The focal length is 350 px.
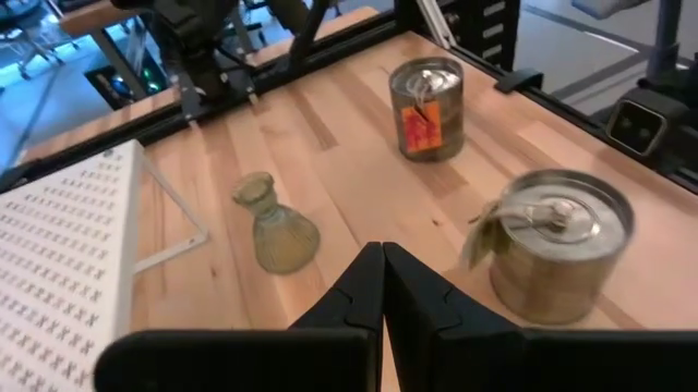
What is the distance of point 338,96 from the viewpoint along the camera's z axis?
578mm

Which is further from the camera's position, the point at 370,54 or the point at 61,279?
the point at 370,54

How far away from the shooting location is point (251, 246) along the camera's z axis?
1.321 ft

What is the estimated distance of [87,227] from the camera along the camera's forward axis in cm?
25.9

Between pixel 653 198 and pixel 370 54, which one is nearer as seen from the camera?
pixel 653 198

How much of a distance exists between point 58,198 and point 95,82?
263.2 centimetres

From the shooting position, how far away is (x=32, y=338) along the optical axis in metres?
0.207

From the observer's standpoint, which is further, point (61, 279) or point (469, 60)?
point (469, 60)

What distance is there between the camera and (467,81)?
0.518 meters

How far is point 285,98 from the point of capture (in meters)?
0.616

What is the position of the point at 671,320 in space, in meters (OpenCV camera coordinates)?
(0.234, 0.089, 0.256)

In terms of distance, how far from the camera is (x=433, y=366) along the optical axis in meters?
0.060

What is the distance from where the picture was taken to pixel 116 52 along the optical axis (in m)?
1.677

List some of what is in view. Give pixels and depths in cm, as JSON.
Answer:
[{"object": "olive holder", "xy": [277, 228], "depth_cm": 34.8}]

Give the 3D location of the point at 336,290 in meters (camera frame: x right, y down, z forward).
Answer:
(-0.003, 0.019, 0.073)

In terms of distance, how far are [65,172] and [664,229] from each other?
0.537m

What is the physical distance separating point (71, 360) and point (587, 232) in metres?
0.309

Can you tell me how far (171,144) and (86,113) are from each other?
3203mm
